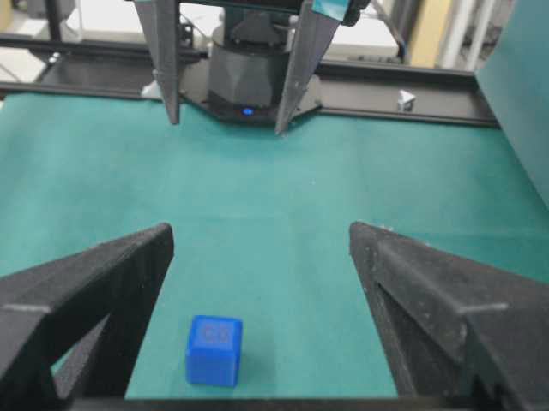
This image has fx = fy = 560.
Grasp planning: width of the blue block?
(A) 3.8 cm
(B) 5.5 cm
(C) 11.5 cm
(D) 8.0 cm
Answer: A
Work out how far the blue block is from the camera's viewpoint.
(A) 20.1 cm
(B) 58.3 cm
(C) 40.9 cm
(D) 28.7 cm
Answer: C
